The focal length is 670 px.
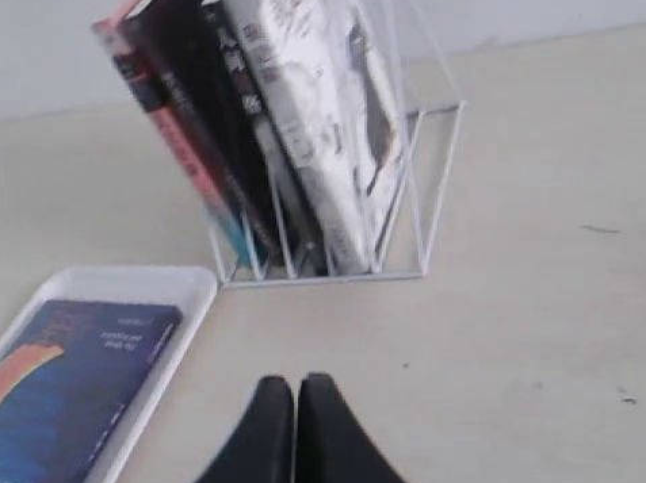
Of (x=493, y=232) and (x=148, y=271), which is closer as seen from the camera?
(x=493, y=232)

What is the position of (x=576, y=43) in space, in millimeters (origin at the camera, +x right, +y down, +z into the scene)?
(218, -171, 590)

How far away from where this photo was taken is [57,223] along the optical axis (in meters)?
0.684

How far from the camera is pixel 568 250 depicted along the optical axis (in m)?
0.428

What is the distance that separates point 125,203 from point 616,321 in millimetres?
468

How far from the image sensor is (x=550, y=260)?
1.402 feet

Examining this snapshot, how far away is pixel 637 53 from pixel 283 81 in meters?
0.326

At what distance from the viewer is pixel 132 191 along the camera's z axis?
67.9 cm

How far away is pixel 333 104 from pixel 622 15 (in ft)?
0.951

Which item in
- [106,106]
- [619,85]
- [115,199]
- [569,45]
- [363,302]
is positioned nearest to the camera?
[363,302]

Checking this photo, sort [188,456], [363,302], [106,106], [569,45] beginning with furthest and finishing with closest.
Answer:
[106,106], [569,45], [363,302], [188,456]

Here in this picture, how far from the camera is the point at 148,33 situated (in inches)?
15.32

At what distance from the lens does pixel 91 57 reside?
804 millimetres

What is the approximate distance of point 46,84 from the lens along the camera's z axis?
86.6 cm

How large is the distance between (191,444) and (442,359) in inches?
6.51

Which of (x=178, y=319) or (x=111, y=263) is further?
(x=111, y=263)

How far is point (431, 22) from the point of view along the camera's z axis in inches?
24.71

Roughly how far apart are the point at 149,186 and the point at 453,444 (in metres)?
0.432

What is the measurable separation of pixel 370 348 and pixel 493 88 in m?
0.282

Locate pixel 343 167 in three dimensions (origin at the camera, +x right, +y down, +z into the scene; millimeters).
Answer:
(13, -49, 444)

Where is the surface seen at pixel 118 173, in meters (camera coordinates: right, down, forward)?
(-0.221, -0.073, 0.717)

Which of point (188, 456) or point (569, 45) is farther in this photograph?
point (569, 45)

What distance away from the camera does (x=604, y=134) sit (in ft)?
1.624
